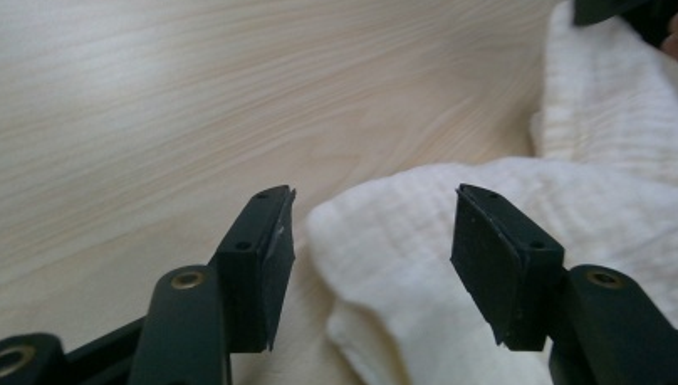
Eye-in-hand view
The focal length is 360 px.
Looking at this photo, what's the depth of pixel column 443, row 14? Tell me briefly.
Somewhere near 30.9 centimetres.

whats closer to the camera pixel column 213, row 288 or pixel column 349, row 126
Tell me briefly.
Pixel column 213, row 288, by the look of it.

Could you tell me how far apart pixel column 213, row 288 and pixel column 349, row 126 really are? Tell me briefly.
Looks like 13.9 centimetres.

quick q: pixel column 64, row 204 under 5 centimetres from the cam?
No.

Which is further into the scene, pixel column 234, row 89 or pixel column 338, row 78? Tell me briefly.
Pixel column 338, row 78 is deeper.

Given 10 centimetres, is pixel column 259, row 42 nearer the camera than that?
No.

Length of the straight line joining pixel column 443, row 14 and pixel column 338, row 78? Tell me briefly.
Close to 15.6 centimetres.

